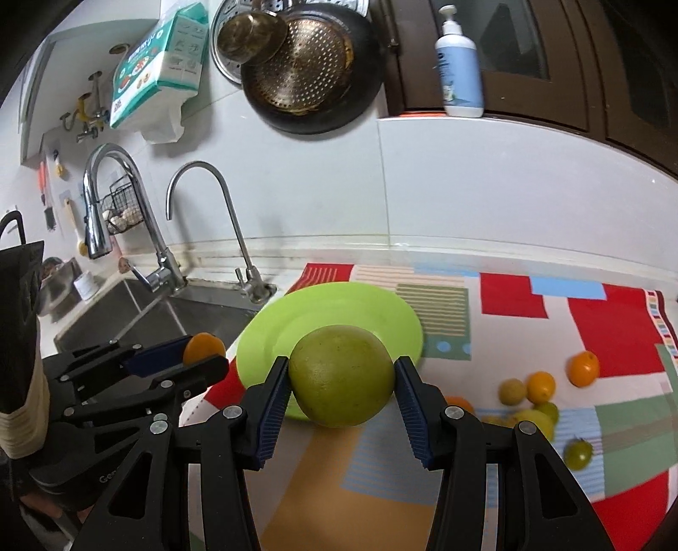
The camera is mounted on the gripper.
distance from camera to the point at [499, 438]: 0.062 meters.
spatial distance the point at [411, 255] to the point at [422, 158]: 0.154 meters.
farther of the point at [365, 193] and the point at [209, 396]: The point at [365, 193].
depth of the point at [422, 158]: 0.323 meters.
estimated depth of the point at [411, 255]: 0.404 meters.
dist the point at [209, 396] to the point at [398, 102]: 0.492 meters.
